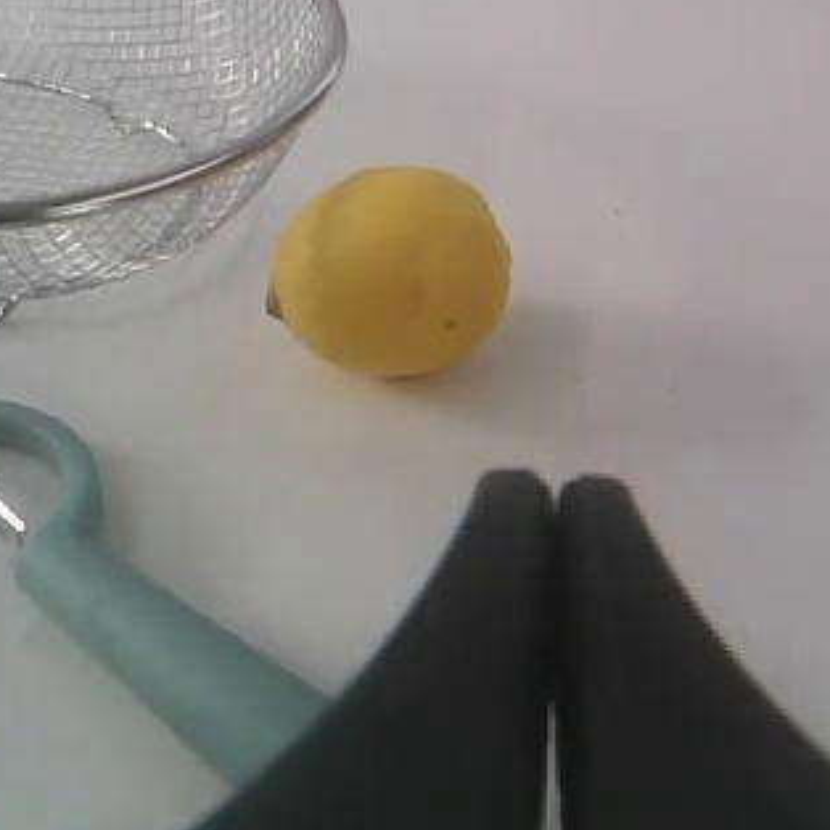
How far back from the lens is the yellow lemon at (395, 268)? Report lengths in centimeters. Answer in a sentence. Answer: From where the picture was taken, the yellow lemon at (395, 268) is about 34.0 cm away.
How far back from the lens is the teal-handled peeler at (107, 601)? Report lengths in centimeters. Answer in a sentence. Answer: From where the picture was taken, the teal-handled peeler at (107, 601) is about 28.9 cm away.
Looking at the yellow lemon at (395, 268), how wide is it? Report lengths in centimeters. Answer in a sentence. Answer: The real-world width of the yellow lemon at (395, 268) is close to 6.5 cm.
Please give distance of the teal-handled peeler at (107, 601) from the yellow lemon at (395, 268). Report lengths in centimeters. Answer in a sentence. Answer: Going straight from the teal-handled peeler at (107, 601) to the yellow lemon at (395, 268) covers 10.5 cm.
